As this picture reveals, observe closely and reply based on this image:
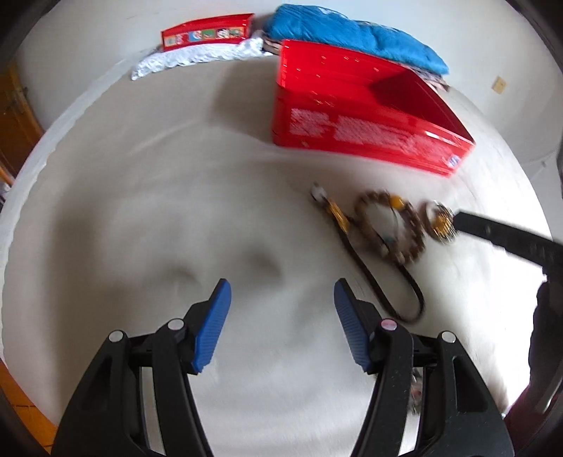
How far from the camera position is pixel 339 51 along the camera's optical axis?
267mm

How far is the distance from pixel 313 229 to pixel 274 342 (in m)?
0.091

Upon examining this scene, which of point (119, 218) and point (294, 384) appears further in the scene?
point (119, 218)

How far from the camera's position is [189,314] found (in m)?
0.083

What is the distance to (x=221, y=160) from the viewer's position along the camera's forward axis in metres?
0.196

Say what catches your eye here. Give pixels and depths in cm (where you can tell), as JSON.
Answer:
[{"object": "white lace cloth", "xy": [197, 58]}, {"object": "jewelry", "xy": [388, 226], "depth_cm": 17.7}]

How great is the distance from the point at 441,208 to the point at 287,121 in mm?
188

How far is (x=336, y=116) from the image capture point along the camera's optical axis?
6.82 inches

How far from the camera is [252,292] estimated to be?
0.144 m

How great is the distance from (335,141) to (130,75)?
1.809ft

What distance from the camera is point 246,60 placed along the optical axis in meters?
0.336

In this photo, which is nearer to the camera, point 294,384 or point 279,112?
point 294,384

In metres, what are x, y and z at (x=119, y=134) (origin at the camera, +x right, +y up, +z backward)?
(-0.228, 0.135, -0.216)

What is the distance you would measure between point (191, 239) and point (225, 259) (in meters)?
0.033

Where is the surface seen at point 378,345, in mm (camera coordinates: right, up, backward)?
(36, -43, -67)

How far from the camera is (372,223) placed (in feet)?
0.581

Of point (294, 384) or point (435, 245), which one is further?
point (435, 245)

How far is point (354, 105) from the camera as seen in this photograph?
16.0cm
